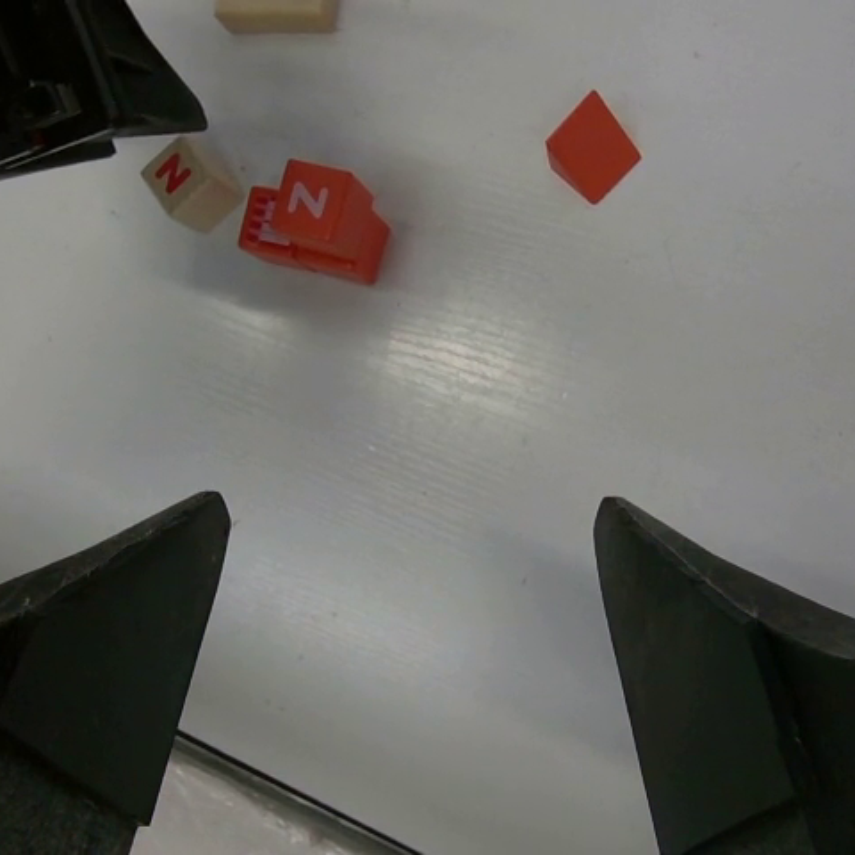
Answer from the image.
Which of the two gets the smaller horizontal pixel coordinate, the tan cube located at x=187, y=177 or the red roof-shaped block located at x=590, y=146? The tan cube.
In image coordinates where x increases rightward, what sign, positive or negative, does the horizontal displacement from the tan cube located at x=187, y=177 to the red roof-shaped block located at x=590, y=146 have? Positive.
